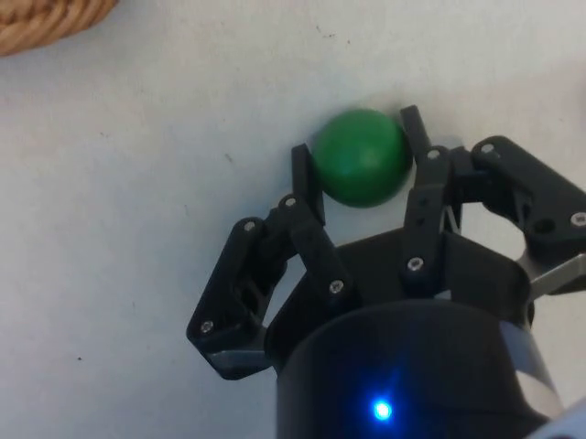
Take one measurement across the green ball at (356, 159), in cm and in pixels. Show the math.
Physical span ≈ 3.9 cm
Edge pixels: (317, 174), (406, 141)
Span in pixels = sqrt((406 - 317)^2 + (174 - 141)^2) = 95 px
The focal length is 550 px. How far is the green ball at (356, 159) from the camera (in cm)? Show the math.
Depth = focal length * physical span / span in pixels = 550 * 3.9 / 95 = 22.6 cm
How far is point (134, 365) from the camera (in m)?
0.347
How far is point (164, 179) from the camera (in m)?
0.270
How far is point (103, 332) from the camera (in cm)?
32.8
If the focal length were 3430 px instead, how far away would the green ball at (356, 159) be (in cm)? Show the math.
Depth = focal length * physical span / span in pixels = 3430 * 3.9 / 95 = 140.8 cm
